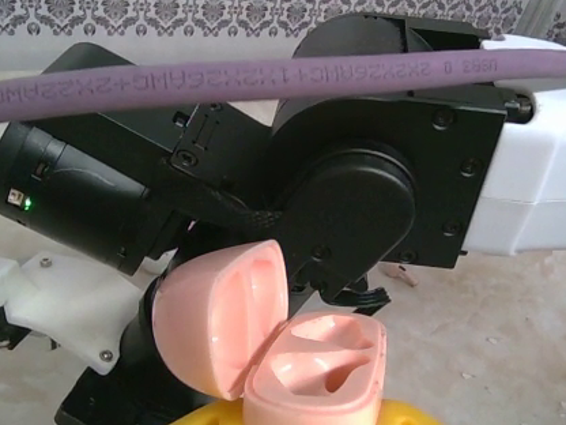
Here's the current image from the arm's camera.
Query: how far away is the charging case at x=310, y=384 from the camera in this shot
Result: 87 millimeters.
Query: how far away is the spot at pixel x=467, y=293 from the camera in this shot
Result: 485 millimeters.
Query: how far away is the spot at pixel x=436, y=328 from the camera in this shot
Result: 445 millimeters.
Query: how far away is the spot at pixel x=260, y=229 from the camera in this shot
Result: 167 millimeters.
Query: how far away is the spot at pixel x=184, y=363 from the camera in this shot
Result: 81 millimeters.
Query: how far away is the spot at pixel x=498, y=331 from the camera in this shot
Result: 455 millimeters.
